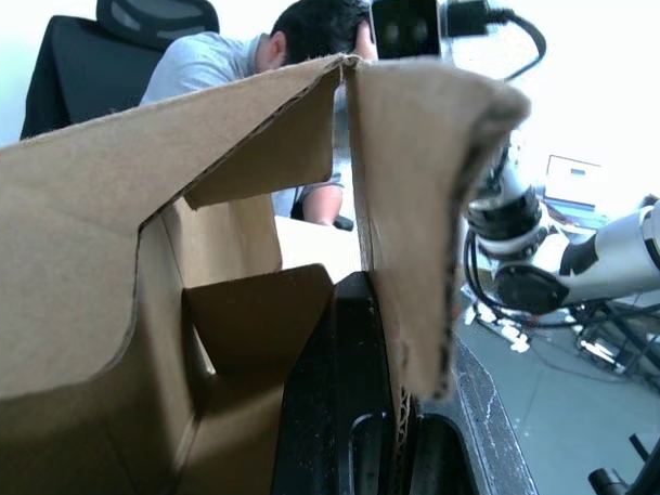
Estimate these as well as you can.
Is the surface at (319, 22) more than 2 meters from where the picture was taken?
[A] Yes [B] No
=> [B] No
